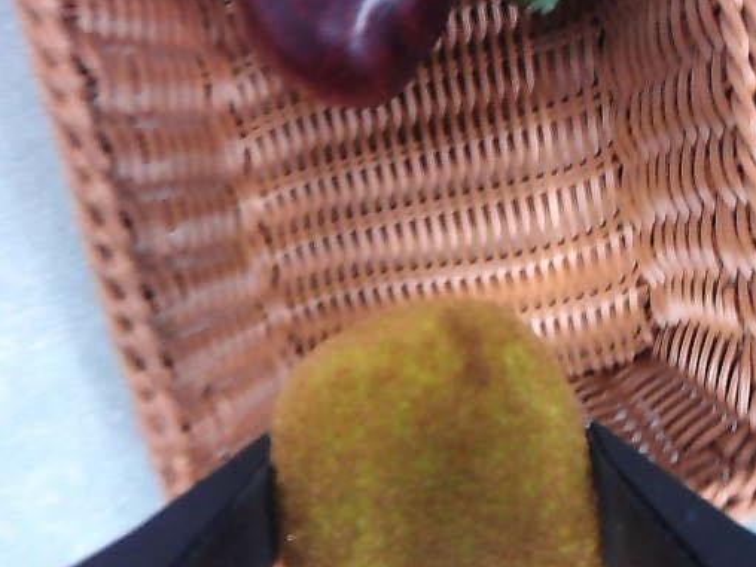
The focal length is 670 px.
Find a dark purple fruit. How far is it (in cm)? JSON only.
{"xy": [346, 0], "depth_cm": 18.1}
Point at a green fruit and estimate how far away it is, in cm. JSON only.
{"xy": [432, 454], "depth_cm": 9.9}
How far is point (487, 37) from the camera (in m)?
0.234
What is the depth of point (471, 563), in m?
0.097
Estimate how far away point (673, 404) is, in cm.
22.1
